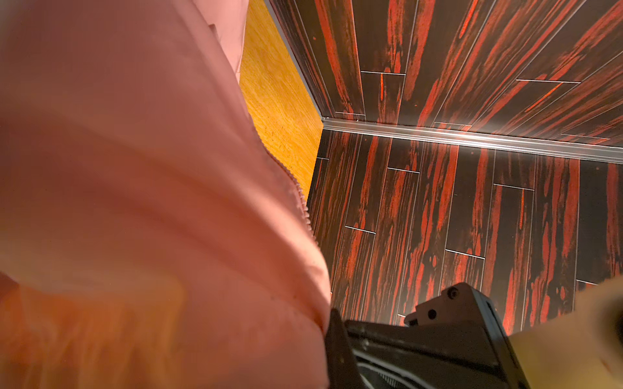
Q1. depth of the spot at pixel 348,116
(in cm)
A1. 79.6cm

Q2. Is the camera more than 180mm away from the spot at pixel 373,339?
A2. no

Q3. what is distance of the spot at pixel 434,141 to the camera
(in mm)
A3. 766mm

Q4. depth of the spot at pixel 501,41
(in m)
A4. 0.391m

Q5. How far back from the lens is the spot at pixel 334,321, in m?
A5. 0.079m

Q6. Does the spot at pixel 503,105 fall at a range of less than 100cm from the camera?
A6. yes

